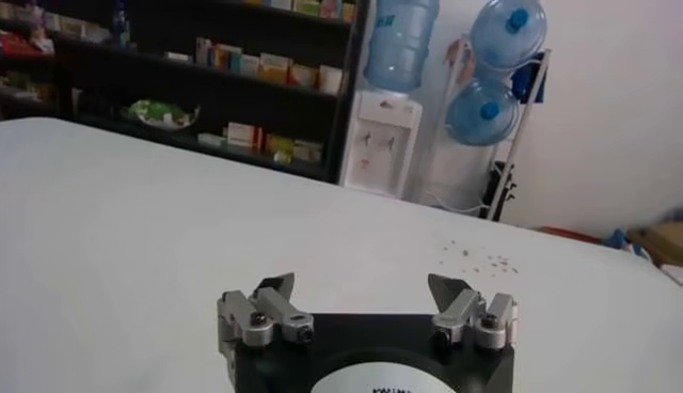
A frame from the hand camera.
In this picture, how far from the camera is the spot at pixel [641, 298] (inches)?

18.9

closest to cam between the spot at pixel [606, 138] and the spot at pixel [189, 313]?

spot at pixel [189, 313]

What's the distance from my viewpoint to the spot at pixel [227, 119] (inches)?

78.7

